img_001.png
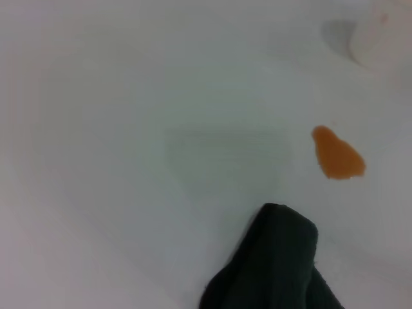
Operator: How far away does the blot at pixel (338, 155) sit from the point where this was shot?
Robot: 32.7 centimeters
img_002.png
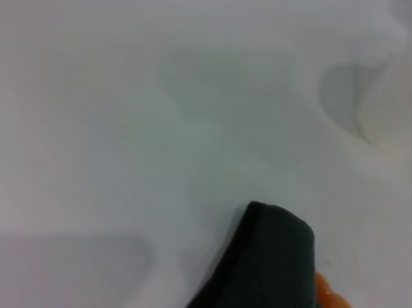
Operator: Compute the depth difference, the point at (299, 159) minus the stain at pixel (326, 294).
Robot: 3.8 centimeters
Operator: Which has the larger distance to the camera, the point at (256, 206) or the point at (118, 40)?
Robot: the point at (118, 40)
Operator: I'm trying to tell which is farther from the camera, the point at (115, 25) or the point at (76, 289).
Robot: the point at (115, 25)
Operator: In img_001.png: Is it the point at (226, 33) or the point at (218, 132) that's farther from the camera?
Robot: the point at (226, 33)
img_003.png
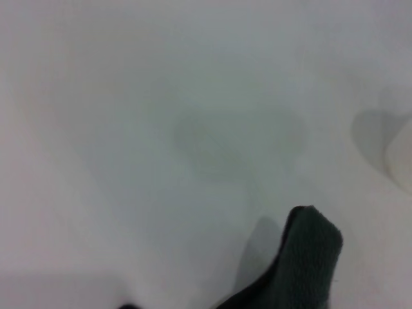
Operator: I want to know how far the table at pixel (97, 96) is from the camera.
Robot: 26.8 centimeters
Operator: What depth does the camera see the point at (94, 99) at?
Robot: 26.7 centimeters
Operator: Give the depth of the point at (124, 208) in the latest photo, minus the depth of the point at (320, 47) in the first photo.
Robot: -17.6 centimeters
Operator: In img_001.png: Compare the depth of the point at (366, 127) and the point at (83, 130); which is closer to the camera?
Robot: the point at (83, 130)
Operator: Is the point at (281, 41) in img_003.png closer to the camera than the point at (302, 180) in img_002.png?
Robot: no
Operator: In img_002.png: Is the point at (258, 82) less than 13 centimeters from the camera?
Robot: no
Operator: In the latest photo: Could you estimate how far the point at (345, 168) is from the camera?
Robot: 29.7 centimeters
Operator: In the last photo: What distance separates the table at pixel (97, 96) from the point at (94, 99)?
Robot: 0.3 centimeters
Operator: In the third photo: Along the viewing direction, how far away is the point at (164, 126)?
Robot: 27.1 centimeters
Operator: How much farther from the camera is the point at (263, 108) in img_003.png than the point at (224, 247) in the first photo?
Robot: 4.6 centimeters
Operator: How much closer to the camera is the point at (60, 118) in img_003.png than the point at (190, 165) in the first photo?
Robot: 4.0 centimeters
